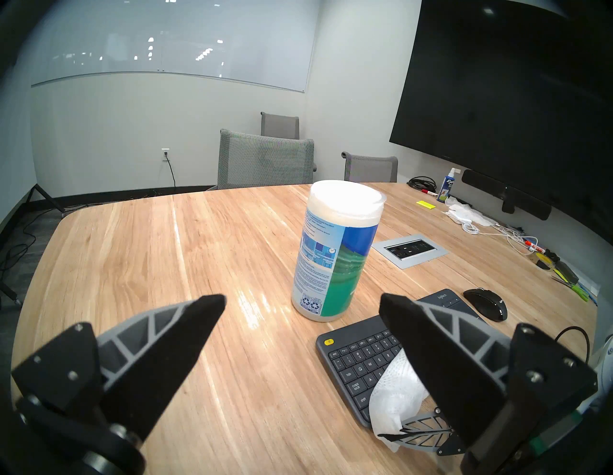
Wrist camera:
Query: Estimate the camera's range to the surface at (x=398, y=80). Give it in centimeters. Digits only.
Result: 150.9
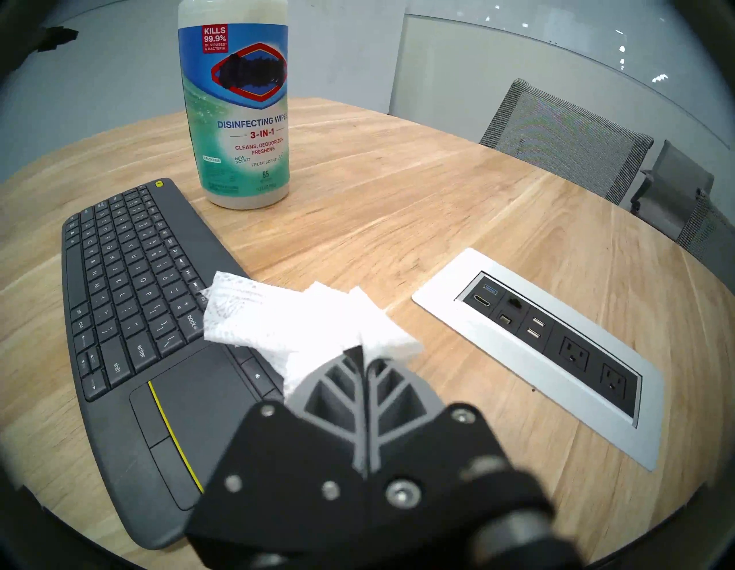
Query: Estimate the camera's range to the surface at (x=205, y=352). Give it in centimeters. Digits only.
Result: 16.4
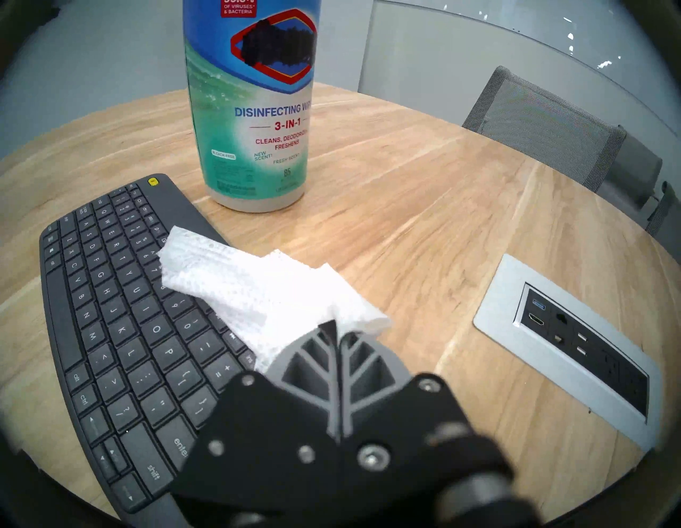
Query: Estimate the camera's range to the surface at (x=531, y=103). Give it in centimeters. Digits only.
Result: 65.3
